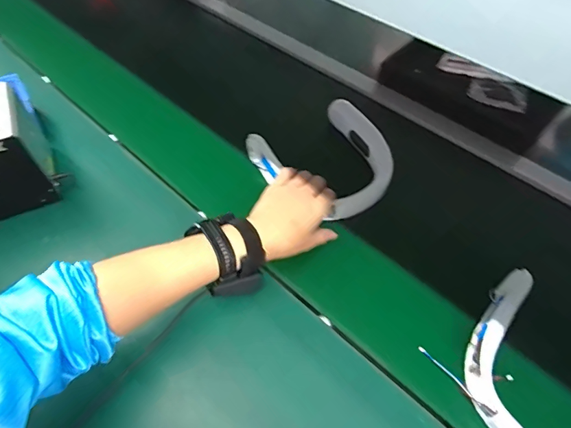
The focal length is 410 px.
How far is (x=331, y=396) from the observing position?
0.825m

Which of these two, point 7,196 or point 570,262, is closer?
point 7,196

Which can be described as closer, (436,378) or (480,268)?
(436,378)

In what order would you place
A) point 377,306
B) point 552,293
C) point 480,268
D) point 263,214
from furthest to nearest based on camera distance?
1. point 480,268
2. point 552,293
3. point 377,306
4. point 263,214

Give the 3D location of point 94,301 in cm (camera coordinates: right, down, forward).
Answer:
(-17.9, 8.2, 37.0)

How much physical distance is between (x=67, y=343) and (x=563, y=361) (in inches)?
28.76

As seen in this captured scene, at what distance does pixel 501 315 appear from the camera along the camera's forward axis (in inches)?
20.38

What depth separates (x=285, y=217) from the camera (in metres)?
0.516

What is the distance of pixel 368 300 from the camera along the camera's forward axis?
0.657 meters

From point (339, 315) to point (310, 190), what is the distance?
0.731 ft

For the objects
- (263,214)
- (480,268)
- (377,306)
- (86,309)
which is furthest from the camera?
(480,268)

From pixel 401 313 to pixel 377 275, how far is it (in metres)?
0.066

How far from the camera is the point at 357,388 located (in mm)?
819

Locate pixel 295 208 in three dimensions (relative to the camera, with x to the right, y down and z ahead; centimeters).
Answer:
(1.2, -0.7, 53.0)

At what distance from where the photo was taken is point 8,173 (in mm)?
561

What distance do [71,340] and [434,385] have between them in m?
0.454

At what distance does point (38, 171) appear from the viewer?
58.7cm

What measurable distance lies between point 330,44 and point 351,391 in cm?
193.7

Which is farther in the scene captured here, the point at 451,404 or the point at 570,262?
the point at 570,262

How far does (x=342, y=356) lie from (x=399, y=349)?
10.32 inches

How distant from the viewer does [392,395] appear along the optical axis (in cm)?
79.3

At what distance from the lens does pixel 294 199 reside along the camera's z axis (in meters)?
0.543

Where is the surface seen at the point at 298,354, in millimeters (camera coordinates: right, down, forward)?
(27, 297, 867)
